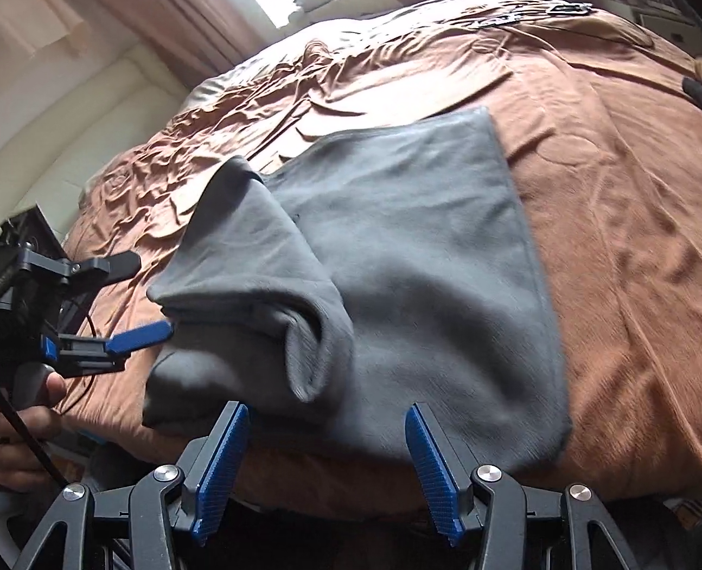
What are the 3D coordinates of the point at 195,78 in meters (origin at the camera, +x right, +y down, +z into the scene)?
(-0.827, -1.185, 1.554)

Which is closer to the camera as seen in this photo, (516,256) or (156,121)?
(516,256)

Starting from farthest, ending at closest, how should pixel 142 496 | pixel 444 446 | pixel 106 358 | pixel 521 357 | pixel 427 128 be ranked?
pixel 427 128
pixel 106 358
pixel 521 357
pixel 444 446
pixel 142 496

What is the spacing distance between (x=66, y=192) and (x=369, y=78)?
1.29 m

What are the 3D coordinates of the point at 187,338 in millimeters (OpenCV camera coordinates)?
(-131, 41, 257)

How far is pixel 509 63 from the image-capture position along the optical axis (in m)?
0.45

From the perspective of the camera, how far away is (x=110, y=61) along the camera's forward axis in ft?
4.22

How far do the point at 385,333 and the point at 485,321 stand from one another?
0.203ft

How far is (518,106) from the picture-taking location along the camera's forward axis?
0.36m

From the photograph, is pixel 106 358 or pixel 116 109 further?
pixel 116 109

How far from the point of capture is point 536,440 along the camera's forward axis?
0.452 ft

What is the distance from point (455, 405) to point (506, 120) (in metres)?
0.33

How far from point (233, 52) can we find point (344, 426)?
1923 millimetres

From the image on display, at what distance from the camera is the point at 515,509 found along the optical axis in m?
0.07

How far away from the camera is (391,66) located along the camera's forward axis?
62.6cm

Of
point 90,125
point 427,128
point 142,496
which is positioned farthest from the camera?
point 90,125

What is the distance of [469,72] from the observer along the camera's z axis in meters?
0.48

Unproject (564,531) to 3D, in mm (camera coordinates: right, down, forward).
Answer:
(57, 60, 60)

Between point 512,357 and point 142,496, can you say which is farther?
point 512,357

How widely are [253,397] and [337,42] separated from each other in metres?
1.21

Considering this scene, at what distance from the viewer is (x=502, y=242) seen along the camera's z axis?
222 millimetres

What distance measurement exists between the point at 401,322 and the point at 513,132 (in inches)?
10.25

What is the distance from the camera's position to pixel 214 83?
4.057 ft
